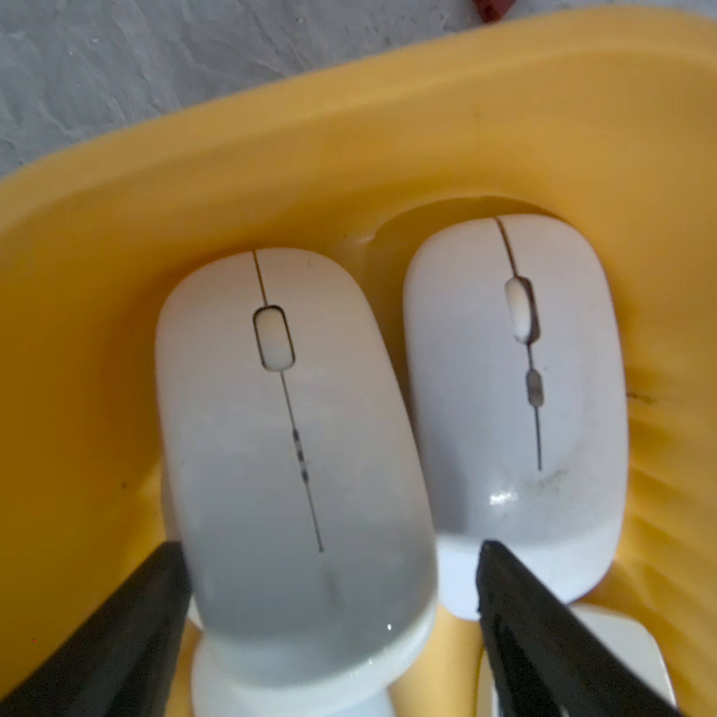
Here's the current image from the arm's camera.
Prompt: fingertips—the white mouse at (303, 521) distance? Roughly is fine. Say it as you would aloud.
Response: Twenty millimetres

